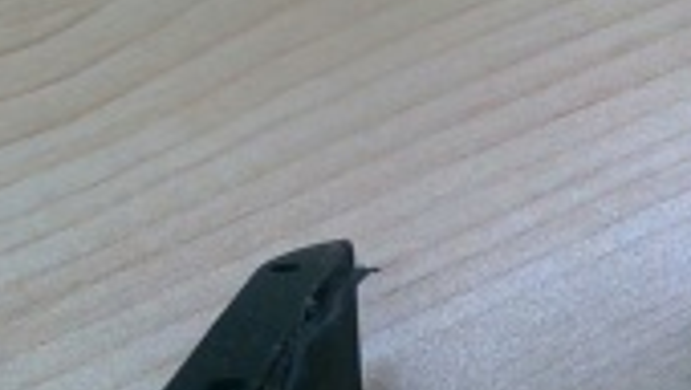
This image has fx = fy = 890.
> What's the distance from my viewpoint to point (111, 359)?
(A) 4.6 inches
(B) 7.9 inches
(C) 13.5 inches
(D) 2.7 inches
(A) 4.6 inches
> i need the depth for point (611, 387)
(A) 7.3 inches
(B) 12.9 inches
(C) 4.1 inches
(C) 4.1 inches
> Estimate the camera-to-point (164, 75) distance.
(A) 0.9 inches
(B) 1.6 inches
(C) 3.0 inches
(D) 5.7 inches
(D) 5.7 inches
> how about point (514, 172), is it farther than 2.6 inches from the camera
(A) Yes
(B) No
(A) Yes
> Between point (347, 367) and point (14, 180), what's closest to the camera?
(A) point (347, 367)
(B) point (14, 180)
(A) point (347, 367)
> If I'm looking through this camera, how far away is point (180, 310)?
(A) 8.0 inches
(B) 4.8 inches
(B) 4.8 inches
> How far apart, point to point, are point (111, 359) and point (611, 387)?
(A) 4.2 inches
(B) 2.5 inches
(B) 2.5 inches
